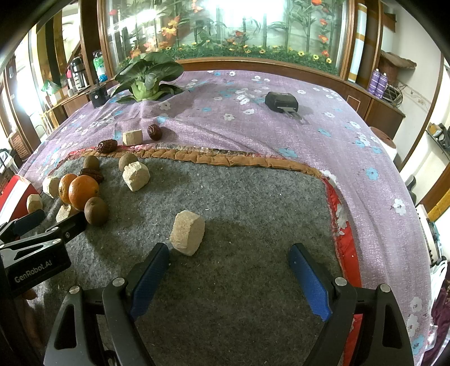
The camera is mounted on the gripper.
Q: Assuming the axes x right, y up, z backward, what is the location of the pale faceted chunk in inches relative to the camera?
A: -1.0, -0.8, -4.2
